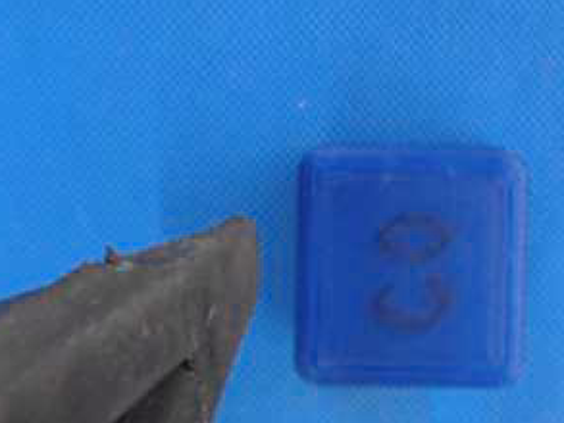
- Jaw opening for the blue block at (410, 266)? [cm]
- about 3.8 centimeters
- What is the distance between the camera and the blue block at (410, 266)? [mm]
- about 200 millimeters
